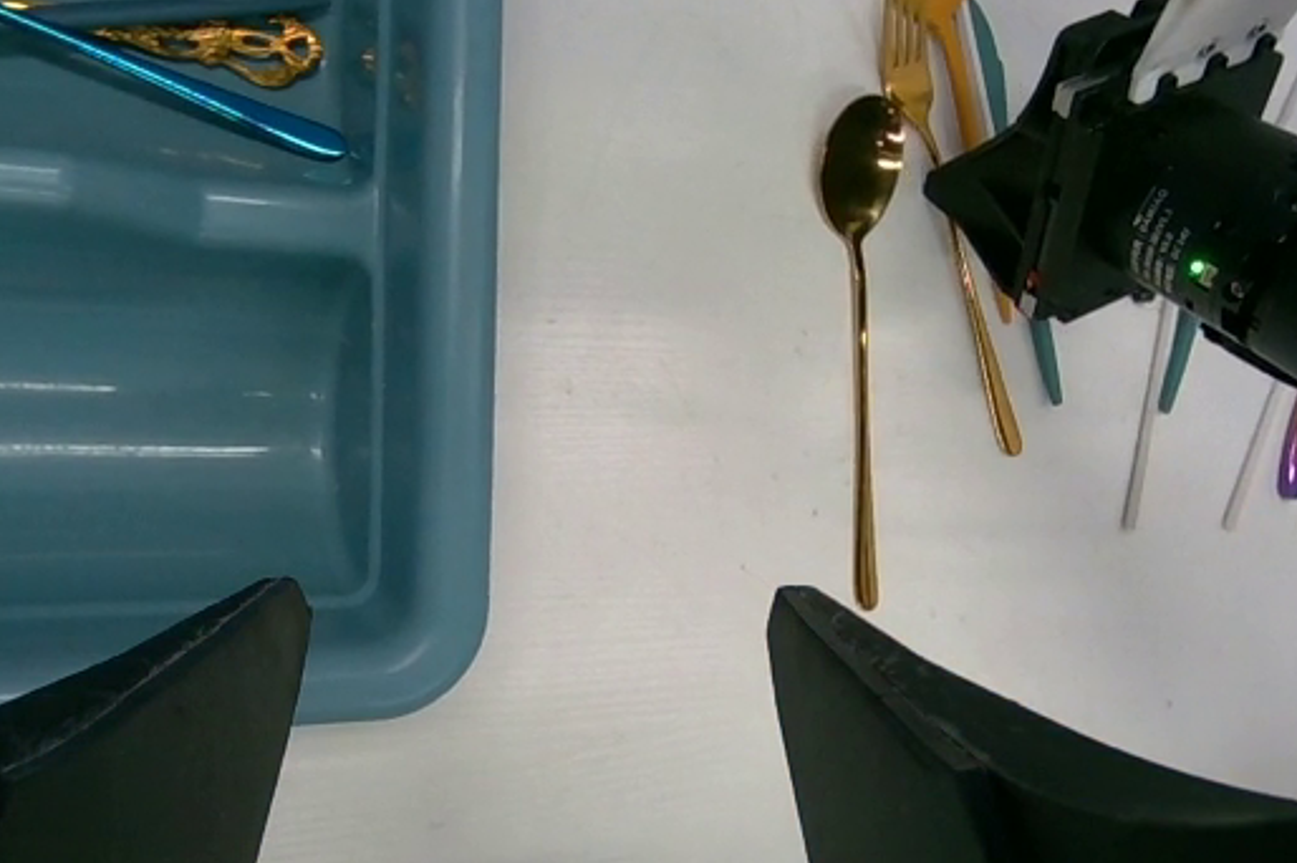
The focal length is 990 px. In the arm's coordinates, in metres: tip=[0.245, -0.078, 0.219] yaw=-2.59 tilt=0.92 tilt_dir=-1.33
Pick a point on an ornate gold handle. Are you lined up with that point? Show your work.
Ornate gold handle: pixel (230, 49)
Going straight down, the gripper lands at: (359, 534)
Error right in the image ≈ -0.036 m
Error up in the image ≈ 0.154 m
Image right, in the arm's axes = (cos(yaw), sin(yaw)) = (cos(-2.59), sin(-2.59)) = (-0.852, -0.524)
Image up, in the arm's axes = (-sin(yaw), cos(yaw)) = (0.524, -0.852)
Move = error right × image right + error up × image up = -0.036 × (-0.852, -0.524) + 0.154 × (0.524, -0.852) = (0.111, -0.112) m
Goal = tip + move = (0.245, -0.078) + (0.111, -0.112) = (0.356, -0.190) m
Distance to move = √(0.111² + (-0.112)²) = 0.158 m
Lined up (within 0.02 m)? 0.158 ≥ 0.02, so no
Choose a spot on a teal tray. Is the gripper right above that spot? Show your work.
Teal tray: pixel (104, 374)
Going straight down, the gripper lands at: (359, 534)
Error right in the image ≈ -0.073 m
Error up in the image ≈ 0.049 m
Image right, in the arm's axes = (cos(yaw), sin(yaw)) = (cos(-2.59), sin(-2.59)) = (-0.852, -0.524)
Image up, in the arm's axes = (-sin(yaw), cos(yaw)) = (0.524, -0.852)
Move = error right × image right + error up × image up = -0.073 × (-0.852, -0.524) + 0.049 × (0.524, -0.852) = (0.088, -0.003) m
Goal = tip + move = (0.245, -0.078) + (0.088, -0.003) = (0.333, -0.081) m
Distance to move = √(0.088² + (-0.003)²) = 0.088 m
Lined up (within 0.02 m)? 0.088 ≥ 0.02, so no
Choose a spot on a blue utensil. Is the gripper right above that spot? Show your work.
Blue utensil: pixel (155, 66)
Going straight down, the gripper lands at: (359, 534)
Error right in the image ≈ -0.058 m
Error up in the image ≈ 0.144 m
Image right, in the arm's axes = (cos(yaw), sin(yaw)) = (cos(-2.59), sin(-2.59)) = (-0.852, -0.524)
Image up, in the arm's axes = (-sin(yaw), cos(yaw)) = (0.524, -0.852)
Move = error right × image right + error up × image up = -0.058 × (-0.852, -0.524) + 0.144 × (0.524, -0.852) = (0.125, -0.092) m
Goal = tip + move = (0.245, -0.078) + (0.125, -0.092) = (0.370, -0.170) m
Distance to move = √(0.125² + (-0.092)²) = 0.155 m
Lined up (within 0.02 m)? 0.155 ≥ 0.02, so no
